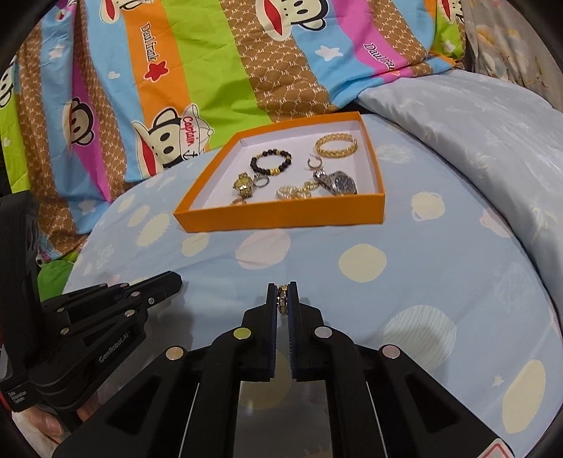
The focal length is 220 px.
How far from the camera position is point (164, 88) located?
38.8 cm

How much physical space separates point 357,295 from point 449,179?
0.17m

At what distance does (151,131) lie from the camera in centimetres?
40.8

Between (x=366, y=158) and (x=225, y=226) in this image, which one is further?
(x=366, y=158)

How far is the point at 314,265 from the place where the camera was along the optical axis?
161 millimetres

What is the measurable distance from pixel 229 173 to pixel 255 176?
57mm

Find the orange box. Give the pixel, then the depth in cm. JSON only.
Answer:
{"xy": [281, 215], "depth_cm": 18.3}

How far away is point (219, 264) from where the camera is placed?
18.7cm

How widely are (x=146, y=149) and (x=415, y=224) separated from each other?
569mm

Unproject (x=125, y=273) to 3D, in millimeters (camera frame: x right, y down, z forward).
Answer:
(-199, 46, 221)

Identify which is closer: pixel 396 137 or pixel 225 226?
pixel 225 226

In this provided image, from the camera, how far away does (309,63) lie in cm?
38.2

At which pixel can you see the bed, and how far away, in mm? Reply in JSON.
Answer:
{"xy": [387, 282], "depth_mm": 134}

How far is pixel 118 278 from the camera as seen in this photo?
0.726 ft

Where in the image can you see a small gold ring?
[281, 298]

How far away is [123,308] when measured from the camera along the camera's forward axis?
0.323 feet

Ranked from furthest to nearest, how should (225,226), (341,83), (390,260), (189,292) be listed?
(341,83) > (225,226) > (189,292) > (390,260)

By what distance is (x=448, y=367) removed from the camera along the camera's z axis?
83 mm

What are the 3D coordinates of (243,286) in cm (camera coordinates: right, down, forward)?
(-3.0, 3.9, 16.4)

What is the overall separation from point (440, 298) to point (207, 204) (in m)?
0.26
